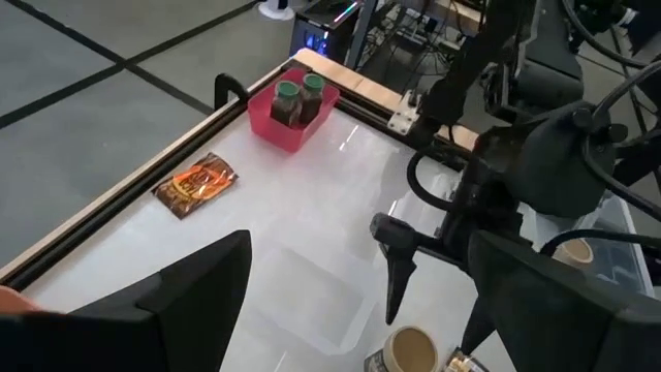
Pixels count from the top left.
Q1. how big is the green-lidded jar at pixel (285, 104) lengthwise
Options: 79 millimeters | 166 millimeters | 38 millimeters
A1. 79 millimeters

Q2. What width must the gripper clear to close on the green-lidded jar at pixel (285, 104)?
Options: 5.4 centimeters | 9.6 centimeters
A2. 5.4 centimeters

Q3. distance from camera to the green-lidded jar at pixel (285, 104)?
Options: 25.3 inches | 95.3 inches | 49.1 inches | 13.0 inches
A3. 25.3 inches

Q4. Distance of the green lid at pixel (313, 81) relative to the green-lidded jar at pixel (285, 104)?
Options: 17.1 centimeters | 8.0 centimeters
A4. 8.0 centimeters

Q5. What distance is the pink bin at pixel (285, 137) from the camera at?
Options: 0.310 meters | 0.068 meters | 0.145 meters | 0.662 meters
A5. 0.662 meters

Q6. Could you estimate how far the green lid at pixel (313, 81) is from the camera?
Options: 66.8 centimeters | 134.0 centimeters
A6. 66.8 centimeters

